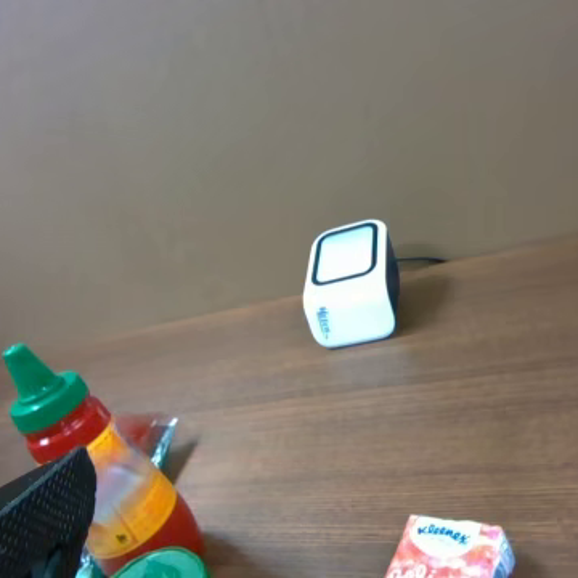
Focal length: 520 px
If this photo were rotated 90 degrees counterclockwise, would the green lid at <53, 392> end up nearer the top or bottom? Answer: Bottom.
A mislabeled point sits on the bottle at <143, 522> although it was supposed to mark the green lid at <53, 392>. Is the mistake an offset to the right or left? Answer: Right.
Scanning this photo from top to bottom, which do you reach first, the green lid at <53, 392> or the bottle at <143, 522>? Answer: The green lid.
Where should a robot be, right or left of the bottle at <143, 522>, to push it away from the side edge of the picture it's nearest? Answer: Left.
